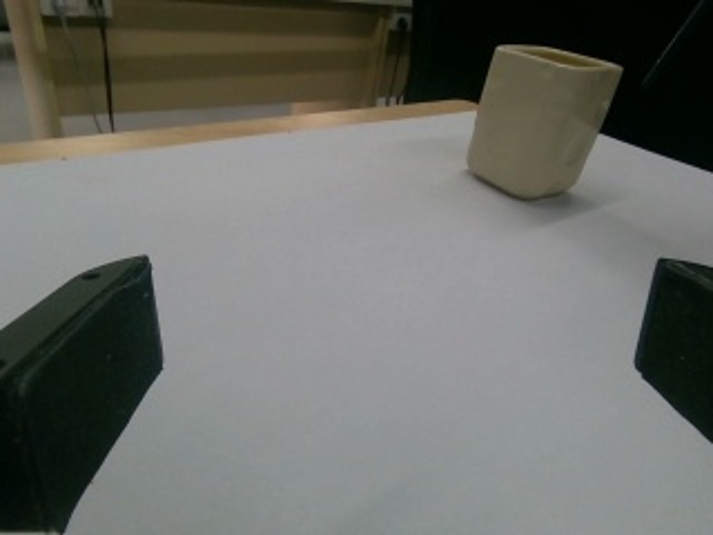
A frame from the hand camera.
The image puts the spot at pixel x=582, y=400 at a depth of 22.8 centimeters.
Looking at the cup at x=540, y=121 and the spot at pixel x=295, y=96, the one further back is the spot at pixel x=295, y=96.
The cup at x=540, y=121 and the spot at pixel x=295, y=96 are 153.8 centimeters apart.
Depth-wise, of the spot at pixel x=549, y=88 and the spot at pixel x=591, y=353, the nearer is the spot at pixel x=591, y=353.
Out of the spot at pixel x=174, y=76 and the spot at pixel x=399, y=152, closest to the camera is the spot at pixel x=399, y=152.
